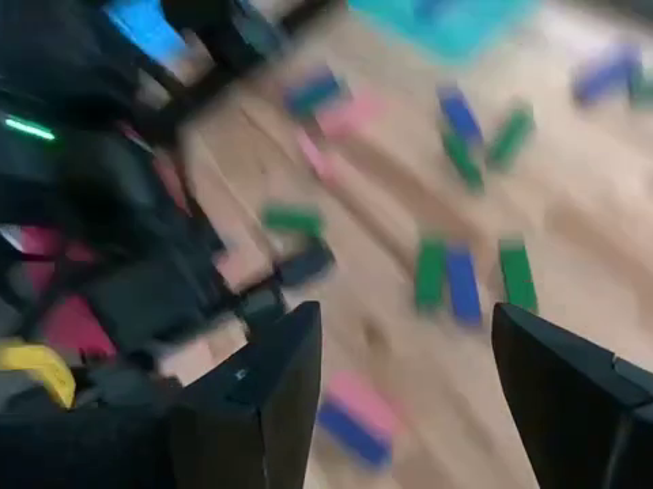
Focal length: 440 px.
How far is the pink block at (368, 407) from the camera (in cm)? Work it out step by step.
Actual size ≈ 7.7 cm
Endpoints: (332, 379), (396, 429)
Size in the image = sqrt((396 - 332)^2 + (429 - 379)^2) = 81 px
Depth = focal length * actual size / size in the image = 440 * 7.7 / 81 = 41.8 cm
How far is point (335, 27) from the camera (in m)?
0.668
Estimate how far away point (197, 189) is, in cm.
59.4
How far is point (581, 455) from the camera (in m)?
0.071
